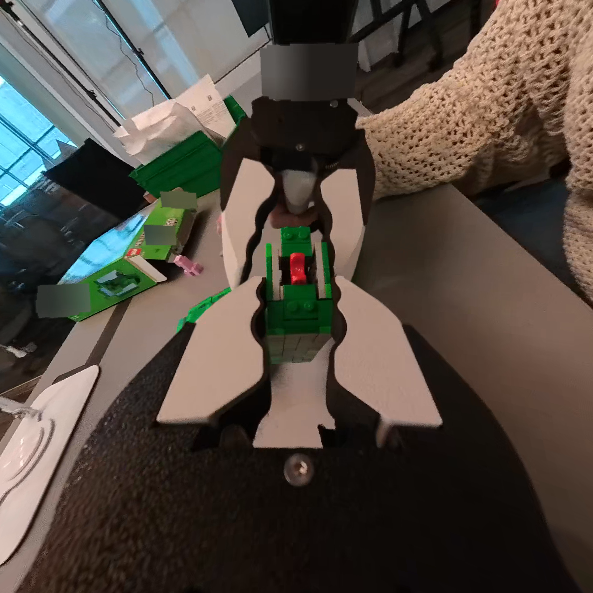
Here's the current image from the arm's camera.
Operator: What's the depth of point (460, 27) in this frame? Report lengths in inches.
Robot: 94.8 in.
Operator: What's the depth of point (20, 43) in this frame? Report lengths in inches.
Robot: 108.4 in.
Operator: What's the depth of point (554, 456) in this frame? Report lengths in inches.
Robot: 5.0 in.
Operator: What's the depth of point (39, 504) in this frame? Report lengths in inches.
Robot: 11.0 in.
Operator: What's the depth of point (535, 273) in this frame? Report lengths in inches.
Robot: 7.2 in.
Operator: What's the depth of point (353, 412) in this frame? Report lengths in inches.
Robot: 2.7 in.
